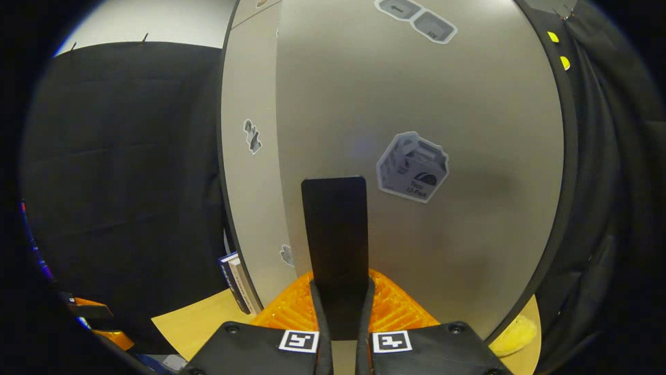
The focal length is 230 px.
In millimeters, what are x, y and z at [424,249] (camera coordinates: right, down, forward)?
(59, 47, 131)

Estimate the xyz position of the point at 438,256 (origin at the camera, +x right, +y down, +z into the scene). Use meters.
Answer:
(0.070, 0.053, 0.129)

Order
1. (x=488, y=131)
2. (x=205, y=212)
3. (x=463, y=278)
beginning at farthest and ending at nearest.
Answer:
(x=205, y=212), (x=463, y=278), (x=488, y=131)

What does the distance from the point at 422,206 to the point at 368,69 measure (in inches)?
3.96

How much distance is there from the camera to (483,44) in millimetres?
85

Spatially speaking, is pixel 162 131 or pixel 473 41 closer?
pixel 473 41

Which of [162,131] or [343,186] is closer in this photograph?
[343,186]

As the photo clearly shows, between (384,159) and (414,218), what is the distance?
0.151 ft

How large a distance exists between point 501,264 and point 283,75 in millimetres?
218

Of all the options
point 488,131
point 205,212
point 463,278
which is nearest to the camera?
point 488,131

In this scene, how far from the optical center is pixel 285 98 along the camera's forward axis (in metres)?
0.138

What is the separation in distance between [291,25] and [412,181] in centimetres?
15.7

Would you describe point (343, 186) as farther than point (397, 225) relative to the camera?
No

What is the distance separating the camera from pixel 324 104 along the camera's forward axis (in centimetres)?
12.9

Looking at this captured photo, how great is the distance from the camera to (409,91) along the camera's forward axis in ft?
0.366

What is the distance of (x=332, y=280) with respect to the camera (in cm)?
10.3

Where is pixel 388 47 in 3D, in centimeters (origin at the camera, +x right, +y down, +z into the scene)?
(3.3, -9.7, 10.7)

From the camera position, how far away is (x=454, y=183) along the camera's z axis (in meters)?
0.116

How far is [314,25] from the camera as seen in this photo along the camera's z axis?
0.115 m

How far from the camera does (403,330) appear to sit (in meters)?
0.061

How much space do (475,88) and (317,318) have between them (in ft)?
0.517

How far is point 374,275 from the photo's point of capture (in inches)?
4.66

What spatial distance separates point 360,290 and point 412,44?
16.2 cm
